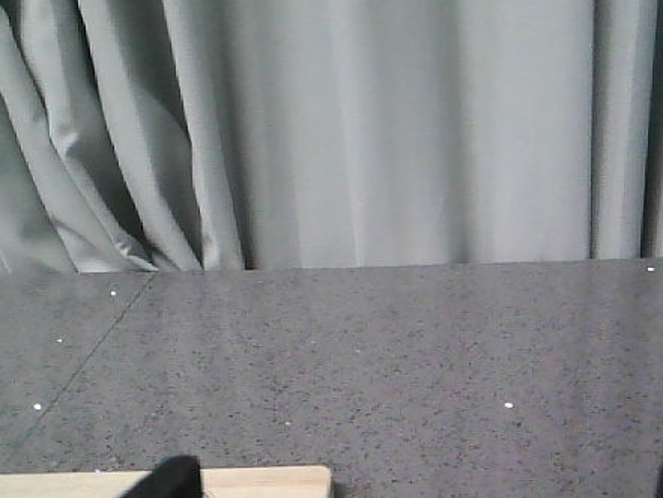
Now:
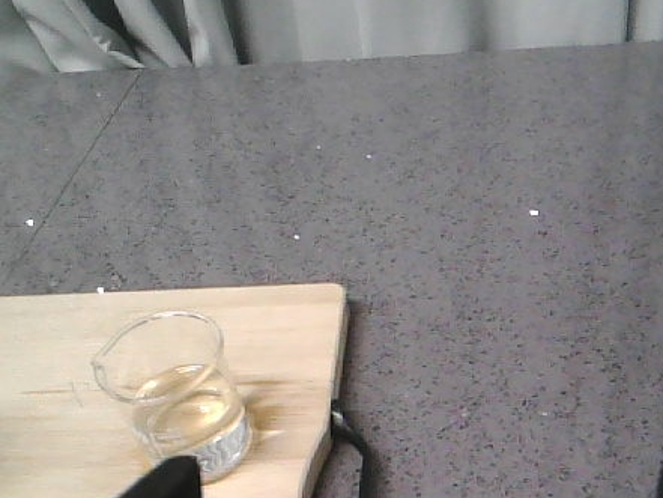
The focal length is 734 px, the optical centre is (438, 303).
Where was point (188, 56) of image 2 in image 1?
[200, 261]
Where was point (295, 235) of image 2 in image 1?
[286, 422]
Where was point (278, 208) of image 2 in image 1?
[272, 396]
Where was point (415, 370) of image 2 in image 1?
out of view
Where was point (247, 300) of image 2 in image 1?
[238, 480]
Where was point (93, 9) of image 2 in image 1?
[119, 220]
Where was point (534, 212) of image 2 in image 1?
[509, 405]
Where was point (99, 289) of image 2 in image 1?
[98, 470]
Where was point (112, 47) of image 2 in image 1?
[131, 252]
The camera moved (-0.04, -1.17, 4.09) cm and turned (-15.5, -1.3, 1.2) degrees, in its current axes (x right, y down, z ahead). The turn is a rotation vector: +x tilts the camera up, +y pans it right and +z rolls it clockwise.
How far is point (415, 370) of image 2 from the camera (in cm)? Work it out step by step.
In image 1: out of view, so can't triangulate
Estimated depth: about 38.3 cm
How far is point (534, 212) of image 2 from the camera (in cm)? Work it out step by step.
In image 1: (509, 405)
Lens distortion: small
With the camera's turn undone = (509, 405) rotated by (15.5, 1.3, -1.2) degrees = (526, 204)
Disparity in x = 526 - 534 = -8 px, too small to triangulate
Estimated depth: about 47.8 cm
